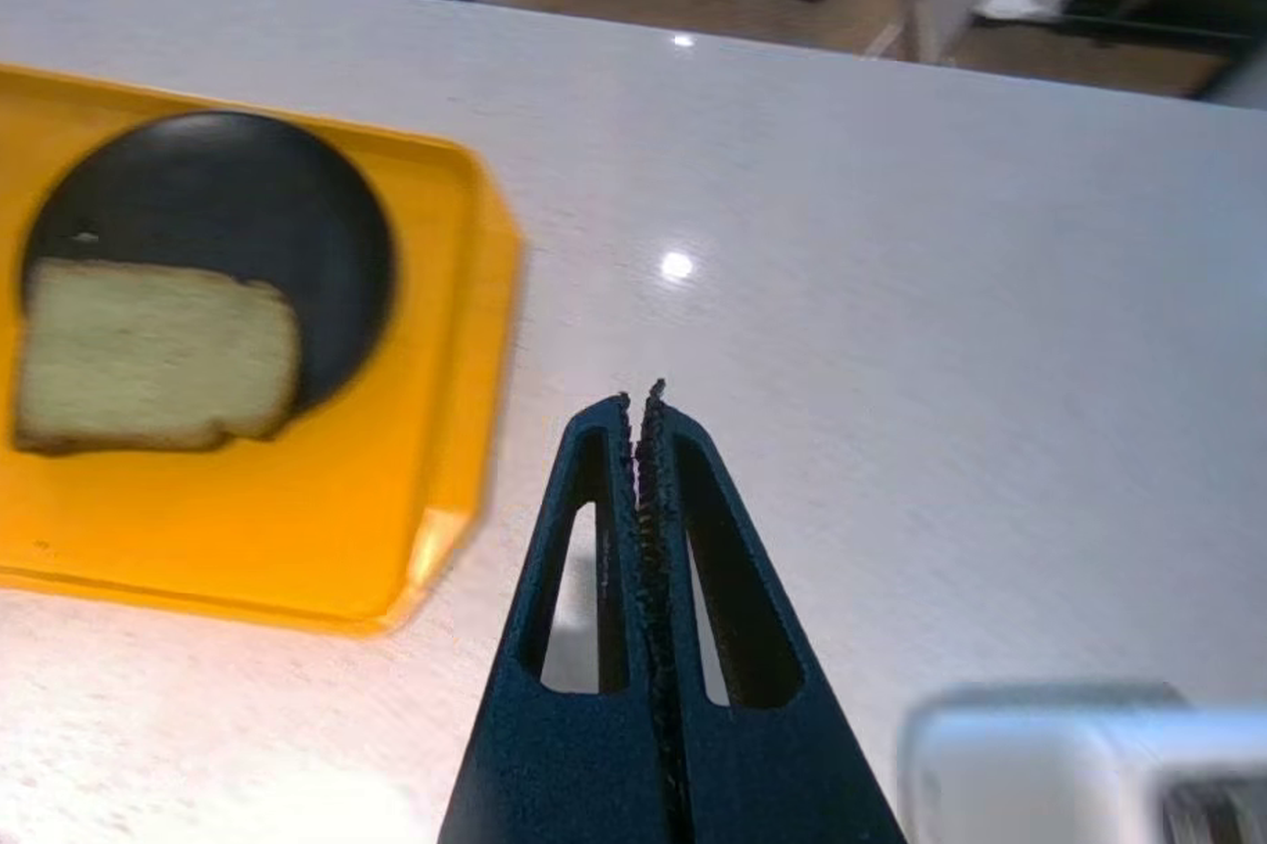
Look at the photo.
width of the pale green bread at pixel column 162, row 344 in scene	135 mm
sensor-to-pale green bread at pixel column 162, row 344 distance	459 mm
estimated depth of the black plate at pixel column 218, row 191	515 mm
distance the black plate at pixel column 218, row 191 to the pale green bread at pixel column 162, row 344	112 mm
